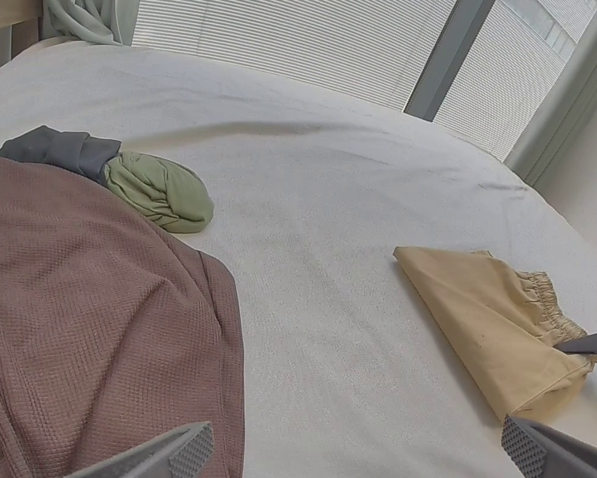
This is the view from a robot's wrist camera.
Query: i need the depth for pixel (158, 89)
Result: 635 millimetres
Query: hey which is further back, pixel (395, 363) or pixel (393, 59)
Result: pixel (393, 59)
Query: What's the distance to pixel (387, 395) from the camera position?
Result: 239 millimetres
Query: For my depth test, please say which of pixel (329, 40) and pixel (385, 367) is the farther object.
Result: pixel (329, 40)
Query: Camera distance of pixel (534, 72)?
Result: 1319 millimetres
Query: Now find how far pixel (387, 395) is from pixel (158, 89).
Result: 720 millimetres
